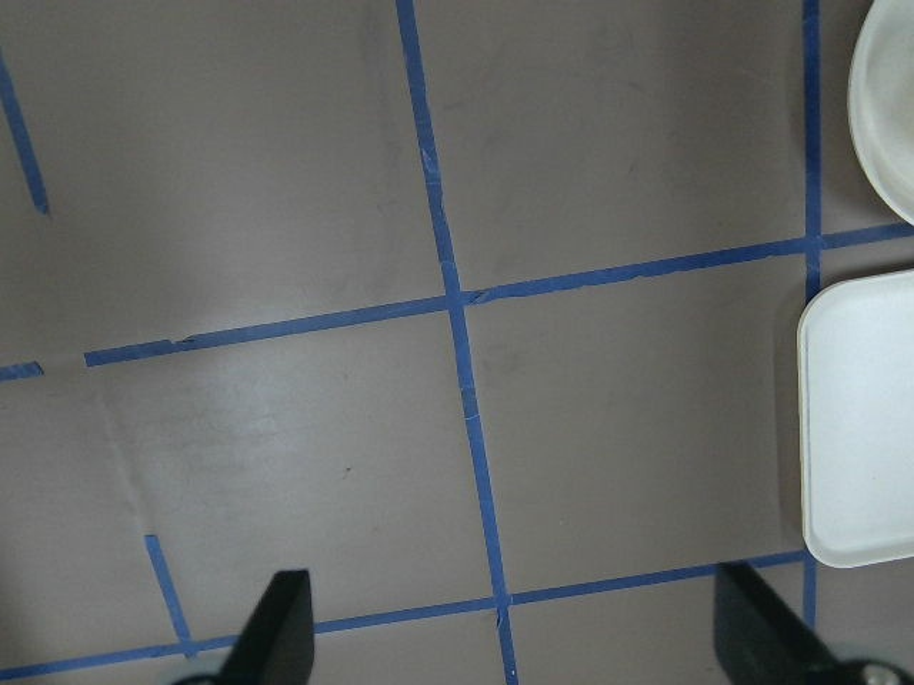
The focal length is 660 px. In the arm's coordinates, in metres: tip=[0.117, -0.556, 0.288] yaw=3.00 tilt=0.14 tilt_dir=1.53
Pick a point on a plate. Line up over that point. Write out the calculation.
Plate: at (886, 73)
Going straight down, the gripper lands at: (472, 328)
Gap right in the image ≈ 0.252 m
Gap up in the image ≈ 0.158 m
Image right, in the arm's axes = (cos(yaw), sin(yaw)) = (cos(3.00), sin(3.00)) = (-0.990, 0.141)
Image up, in the arm's axes = (-sin(yaw), cos(yaw)) = (-0.141, -0.990)
Move = gap right × image right + gap up × image up = 0.252 × (-0.990, 0.141) + 0.158 × (-0.141, -0.990) = (-0.272, -0.121) m
Goal = tip + move = (0.117, -0.556) + (-0.272, -0.121) = (-0.155, -0.677) m
Distance to move = √((-0.272)² + (-0.121)²) = 0.298 m
Lined up before the move (within 0.02 m)? 0.298 ≥ 0.02, so no
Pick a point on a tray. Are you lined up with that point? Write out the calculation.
Tray: at (857, 430)
Going straight down, the gripper lands at: (472, 328)
Gap right in the image ≈ 0.274 m
Gap up in the image ≈ -0.080 m
Image right, in the arm's axes = (cos(yaw), sin(yaw)) = (cos(3.00), sin(3.00)) = (-0.990, 0.141)
Image up, in the arm's axes = (-sin(yaw), cos(yaw)) = (-0.141, -0.990)
Move = gap right × image right + gap up × image up = 0.274 × (-0.990, 0.141) + (-0.080) × (-0.141, -0.990) = (-0.260, 0.118) m
Goal = tip + move = (0.117, -0.556) + (-0.260, 0.118) = (-0.143, -0.438) m
Distance to move = √((-0.260)² + 0.118²) = 0.286 m
Lined up (within 0.02 m)? 0.286 ≥ 0.02, so no
